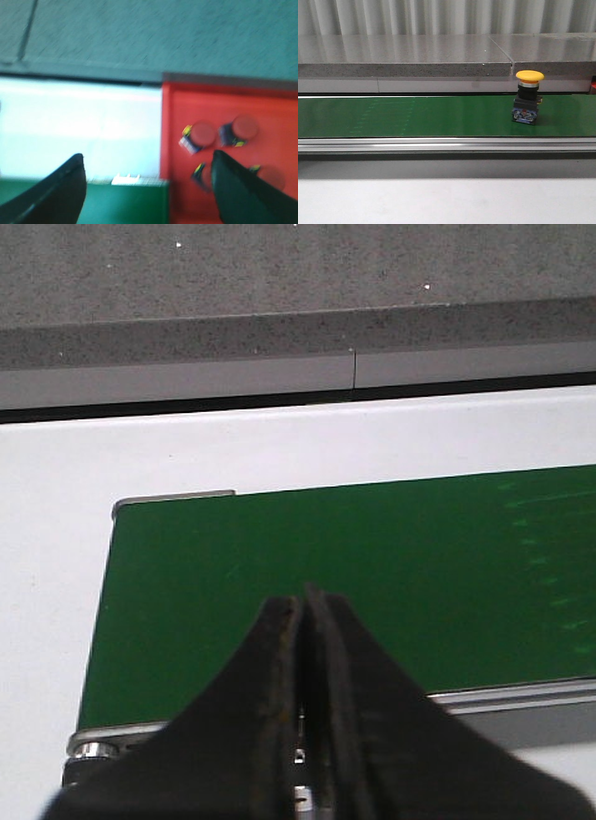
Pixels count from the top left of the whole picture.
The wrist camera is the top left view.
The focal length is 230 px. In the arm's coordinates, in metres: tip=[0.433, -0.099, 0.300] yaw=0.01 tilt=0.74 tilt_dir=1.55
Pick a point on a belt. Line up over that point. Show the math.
Belt: at (116, 205)
Going straight down, the gripper lands at: (148, 188)
Gap right in the picture: about -0.043 m
Gap up in the picture: about -0.020 m
Picture right, in the arm's axes = (cos(yaw), sin(yaw)) = (cos(0.01), sin(0.01)) = (1.000, 0.010)
Picture up, in the arm's axes = (-sin(yaw), cos(yaw)) = (-0.010, 1.000)
Move = gap right * picture right + gap up * picture up = -0.043 * (1.000, 0.010) + (-0.020) * (-0.010, 1.000) = (-0.043, -0.020) m
Target = tip + move = (0.433, -0.099) + (-0.043, -0.020) = (0.390, -0.119) m
Length of the move = sqrt((-0.043)^2 + (-0.020)^2) = 0.047 m
Lined up before moving (within 0.02 m)? 0.047 >= 0.02, so no
